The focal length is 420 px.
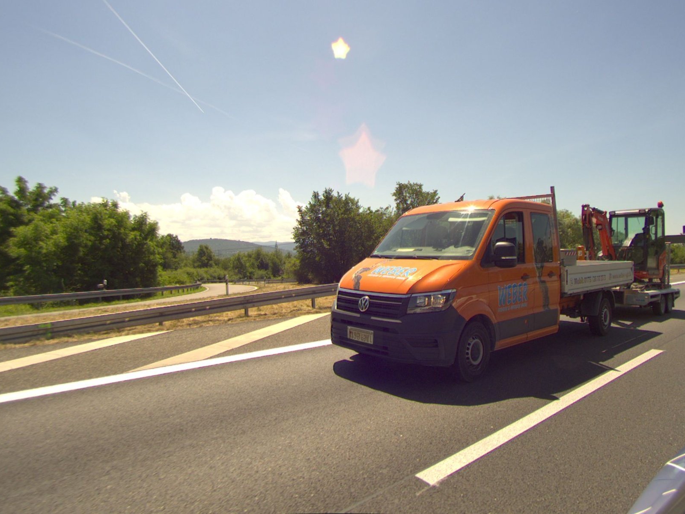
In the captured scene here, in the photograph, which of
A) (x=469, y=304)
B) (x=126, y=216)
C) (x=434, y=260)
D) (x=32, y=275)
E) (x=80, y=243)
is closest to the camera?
(x=469, y=304)

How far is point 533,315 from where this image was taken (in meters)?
5.90

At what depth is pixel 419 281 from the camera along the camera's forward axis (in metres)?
5.26

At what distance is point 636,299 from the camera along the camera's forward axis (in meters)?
10.3

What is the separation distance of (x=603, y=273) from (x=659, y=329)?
195 centimetres

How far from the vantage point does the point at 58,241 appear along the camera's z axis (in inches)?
953

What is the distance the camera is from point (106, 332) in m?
7.95

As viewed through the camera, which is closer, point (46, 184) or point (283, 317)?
point (283, 317)

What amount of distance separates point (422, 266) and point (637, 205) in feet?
31.5

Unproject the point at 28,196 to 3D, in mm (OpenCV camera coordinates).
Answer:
(-22682, -4185, 30479)

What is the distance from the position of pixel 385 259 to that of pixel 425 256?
2.35ft

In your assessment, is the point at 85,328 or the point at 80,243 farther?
the point at 80,243

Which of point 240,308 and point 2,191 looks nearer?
point 240,308

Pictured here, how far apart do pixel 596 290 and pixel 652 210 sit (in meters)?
4.98

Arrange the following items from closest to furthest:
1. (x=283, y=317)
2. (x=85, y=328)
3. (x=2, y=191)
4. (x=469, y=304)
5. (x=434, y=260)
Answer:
(x=469, y=304)
(x=434, y=260)
(x=85, y=328)
(x=283, y=317)
(x=2, y=191)

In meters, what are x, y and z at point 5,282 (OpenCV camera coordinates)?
(-21.64, 1.58, 27.18)

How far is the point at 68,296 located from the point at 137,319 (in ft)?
49.8

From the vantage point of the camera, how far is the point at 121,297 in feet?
91.7

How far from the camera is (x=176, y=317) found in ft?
29.2

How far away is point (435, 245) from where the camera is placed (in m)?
6.33

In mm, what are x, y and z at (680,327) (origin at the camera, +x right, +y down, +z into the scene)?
(6719, 1347, 8492)

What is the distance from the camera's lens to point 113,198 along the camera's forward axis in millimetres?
30358

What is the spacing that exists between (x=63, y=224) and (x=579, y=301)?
28645mm
